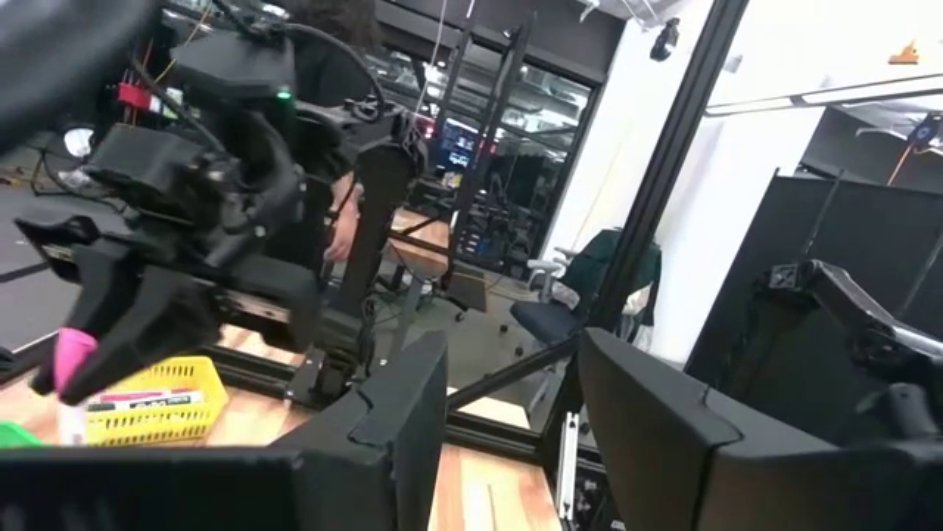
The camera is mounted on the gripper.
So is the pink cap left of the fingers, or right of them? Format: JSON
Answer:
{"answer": "left"}
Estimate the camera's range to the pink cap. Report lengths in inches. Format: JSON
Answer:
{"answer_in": 9.5}
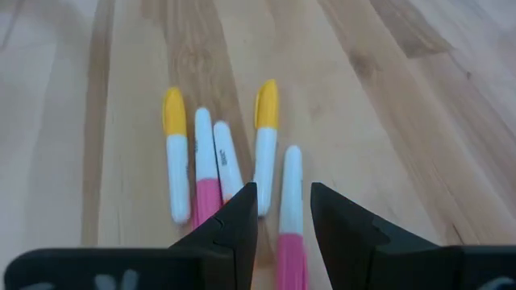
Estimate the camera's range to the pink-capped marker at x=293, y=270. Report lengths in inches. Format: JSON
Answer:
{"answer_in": 4.8}
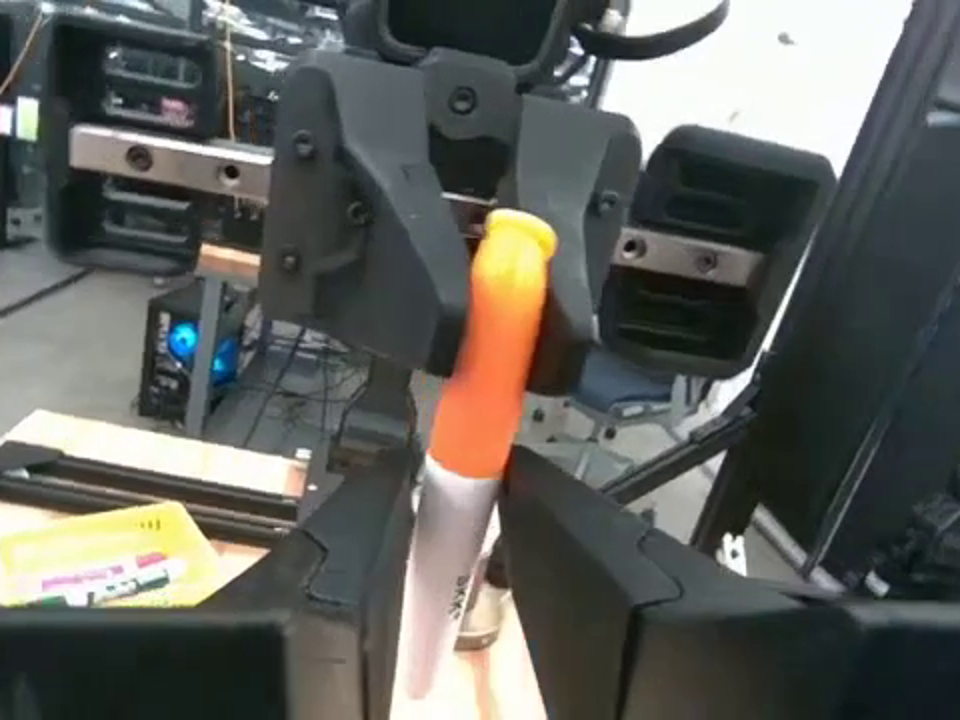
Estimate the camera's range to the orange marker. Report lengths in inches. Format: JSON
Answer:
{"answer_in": 3.6}
